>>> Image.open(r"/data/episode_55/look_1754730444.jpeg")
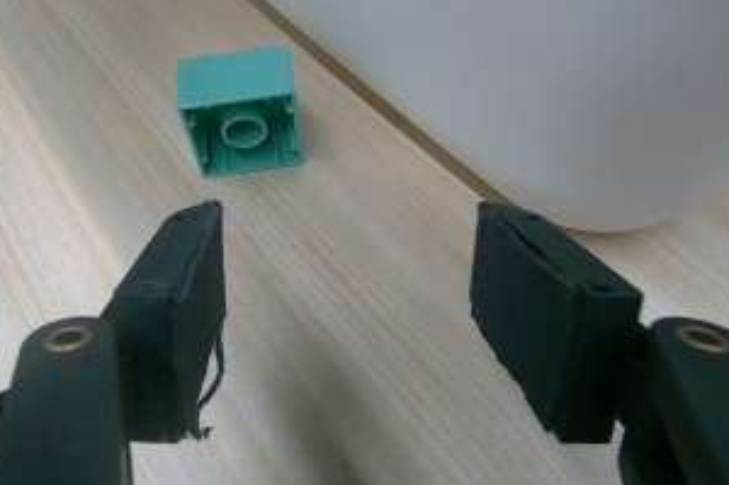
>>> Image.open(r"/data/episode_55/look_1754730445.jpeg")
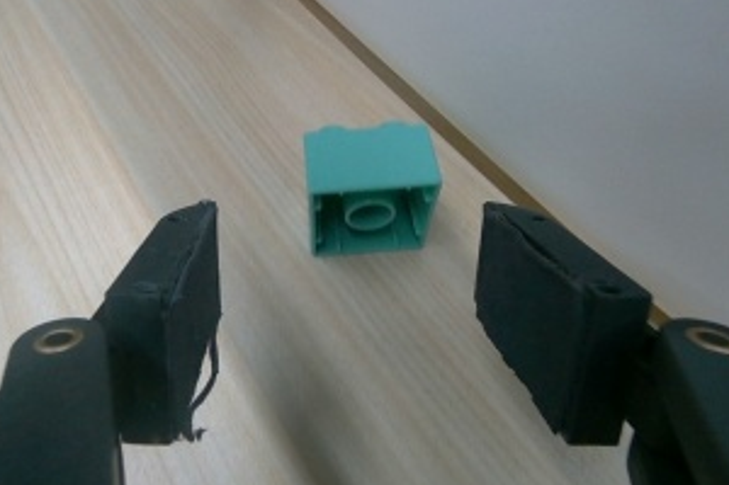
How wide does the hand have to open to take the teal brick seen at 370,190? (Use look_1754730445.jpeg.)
3.1 cm.

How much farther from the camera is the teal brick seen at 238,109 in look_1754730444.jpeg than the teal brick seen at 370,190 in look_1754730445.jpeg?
2.4 cm.

